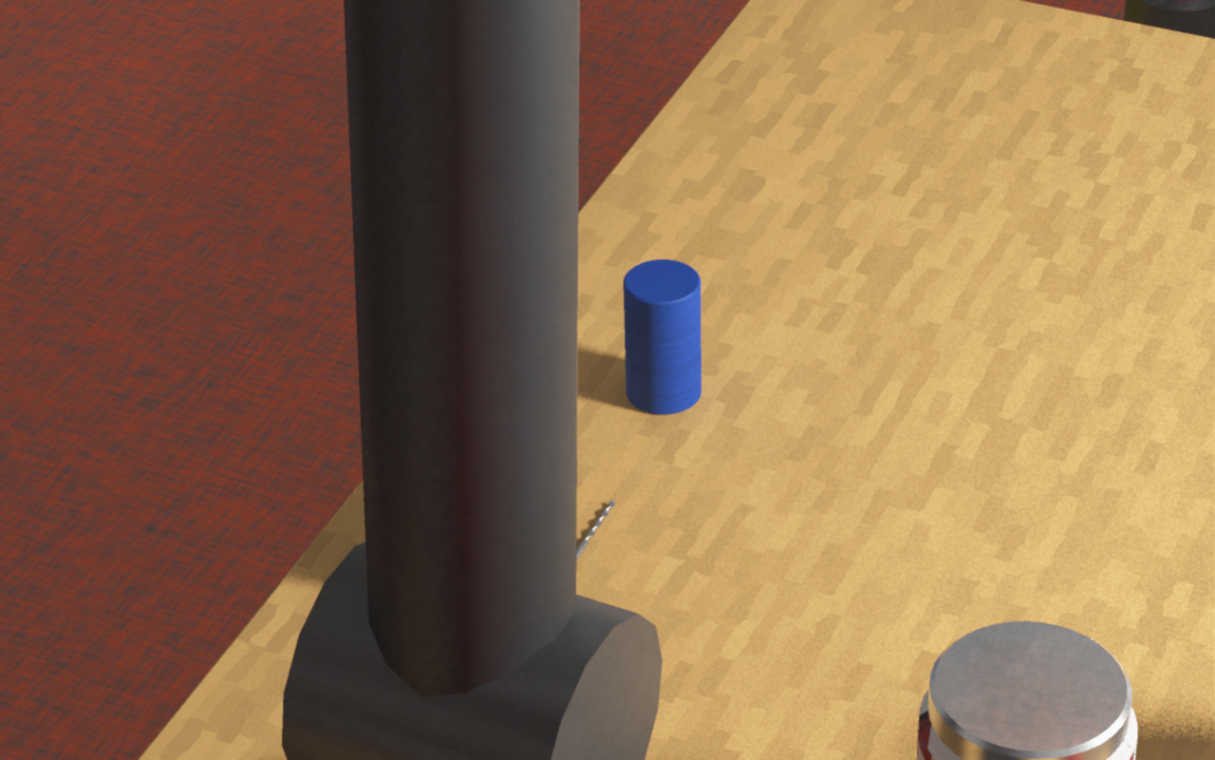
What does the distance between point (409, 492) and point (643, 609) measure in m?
0.301

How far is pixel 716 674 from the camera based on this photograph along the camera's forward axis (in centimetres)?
135.3

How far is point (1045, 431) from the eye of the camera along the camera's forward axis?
4.866 ft

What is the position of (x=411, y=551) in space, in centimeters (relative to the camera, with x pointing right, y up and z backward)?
(-7.0, -6.1, -112.0)

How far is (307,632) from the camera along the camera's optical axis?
117.4cm

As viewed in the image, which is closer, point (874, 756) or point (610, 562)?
point (874, 756)

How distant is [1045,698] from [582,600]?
0.180m

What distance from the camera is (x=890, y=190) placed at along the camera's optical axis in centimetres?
165.0

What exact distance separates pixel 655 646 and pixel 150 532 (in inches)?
68.62

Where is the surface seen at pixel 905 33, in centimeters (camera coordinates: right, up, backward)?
(16.9, 19.7, -177.8)

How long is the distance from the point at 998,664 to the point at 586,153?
7.278ft

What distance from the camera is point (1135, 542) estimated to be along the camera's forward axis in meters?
1.417

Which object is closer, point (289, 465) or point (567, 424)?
point (567, 424)

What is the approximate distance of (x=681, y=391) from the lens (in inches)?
58.79

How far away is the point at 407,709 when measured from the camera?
1156 millimetres

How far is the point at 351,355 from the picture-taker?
10.181ft

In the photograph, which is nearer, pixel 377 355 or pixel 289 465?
pixel 377 355
